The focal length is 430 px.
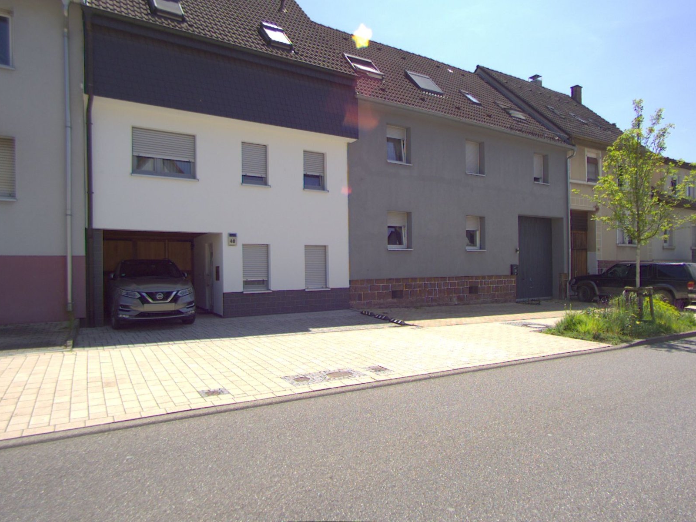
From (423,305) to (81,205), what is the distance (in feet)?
34.4

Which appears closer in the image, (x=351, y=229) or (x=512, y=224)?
(x=351, y=229)

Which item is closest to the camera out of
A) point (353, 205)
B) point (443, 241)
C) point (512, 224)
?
point (353, 205)

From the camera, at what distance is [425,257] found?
1546 centimetres

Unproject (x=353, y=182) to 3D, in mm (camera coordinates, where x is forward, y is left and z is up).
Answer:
(13672, -168, 2403)

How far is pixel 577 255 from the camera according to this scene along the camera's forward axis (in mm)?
21822

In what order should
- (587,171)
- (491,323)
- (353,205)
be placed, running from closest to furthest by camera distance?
(491,323)
(353,205)
(587,171)

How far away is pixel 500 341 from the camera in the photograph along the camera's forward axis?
28.0ft

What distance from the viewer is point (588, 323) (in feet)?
32.0

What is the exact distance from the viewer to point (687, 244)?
27.6 metres

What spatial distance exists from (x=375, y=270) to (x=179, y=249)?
675cm

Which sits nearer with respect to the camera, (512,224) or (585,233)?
(512,224)

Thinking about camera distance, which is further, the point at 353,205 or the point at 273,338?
the point at 353,205

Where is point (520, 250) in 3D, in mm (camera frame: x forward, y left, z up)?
(19291, -7643, 444)

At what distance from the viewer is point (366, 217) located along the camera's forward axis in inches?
551

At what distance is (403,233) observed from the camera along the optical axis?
15.2 meters

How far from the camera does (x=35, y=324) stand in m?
8.66

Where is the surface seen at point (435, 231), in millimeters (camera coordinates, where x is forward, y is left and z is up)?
(15645, -3139, 1030)

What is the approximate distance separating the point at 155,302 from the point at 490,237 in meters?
12.8

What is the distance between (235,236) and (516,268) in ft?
42.5

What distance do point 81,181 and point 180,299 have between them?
11.6 ft

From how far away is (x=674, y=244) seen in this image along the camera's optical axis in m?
26.6

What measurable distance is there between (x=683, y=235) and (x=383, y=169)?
2348 centimetres
